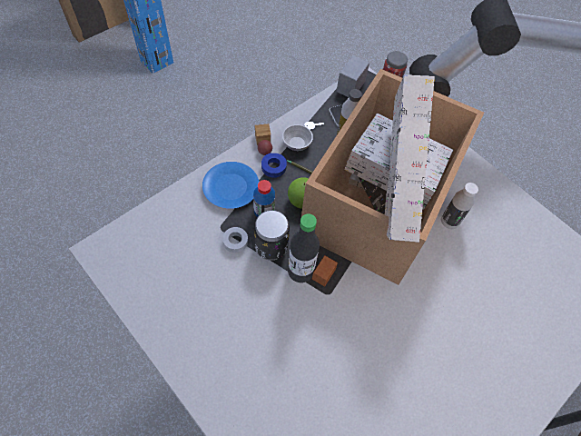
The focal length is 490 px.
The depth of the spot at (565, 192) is 221.4cm.
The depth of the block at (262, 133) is 128.6cm.
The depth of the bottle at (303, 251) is 98.9cm.
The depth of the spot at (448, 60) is 117.6cm.
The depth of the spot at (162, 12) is 223.6cm.
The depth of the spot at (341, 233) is 107.4cm.
